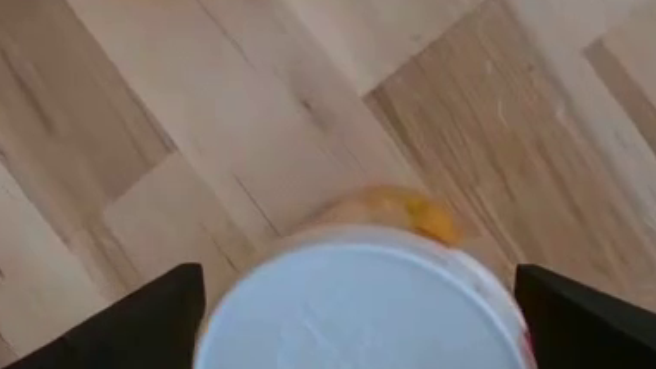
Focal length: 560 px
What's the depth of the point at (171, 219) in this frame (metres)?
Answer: 0.145 metres.
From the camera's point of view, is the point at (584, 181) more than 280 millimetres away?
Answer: Nope.
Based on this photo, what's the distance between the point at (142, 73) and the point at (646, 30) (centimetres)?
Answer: 11.6 centimetres.
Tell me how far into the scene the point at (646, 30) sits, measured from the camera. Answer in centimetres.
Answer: 12.0 centimetres.
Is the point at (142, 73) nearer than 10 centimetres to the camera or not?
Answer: Nope.
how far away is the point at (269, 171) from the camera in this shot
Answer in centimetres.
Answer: 13.8 centimetres.
